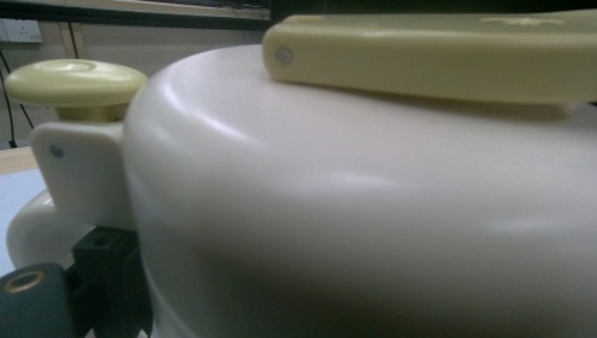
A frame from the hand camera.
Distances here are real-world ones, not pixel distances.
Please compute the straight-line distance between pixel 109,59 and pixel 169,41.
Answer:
roughly 0.26 meters
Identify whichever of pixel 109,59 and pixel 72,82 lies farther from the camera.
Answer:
pixel 109,59
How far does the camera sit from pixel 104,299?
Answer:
roughly 0.07 meters
